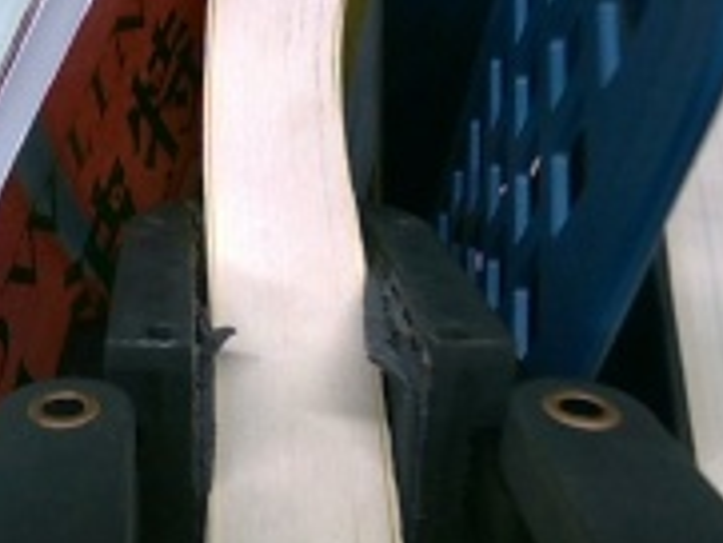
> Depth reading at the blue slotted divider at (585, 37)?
100 mm.
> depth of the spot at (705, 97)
67 mm.
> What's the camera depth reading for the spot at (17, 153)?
84 mm.
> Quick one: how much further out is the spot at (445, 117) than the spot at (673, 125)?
128 mm.
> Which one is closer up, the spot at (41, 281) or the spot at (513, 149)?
The spot at (41, 281).
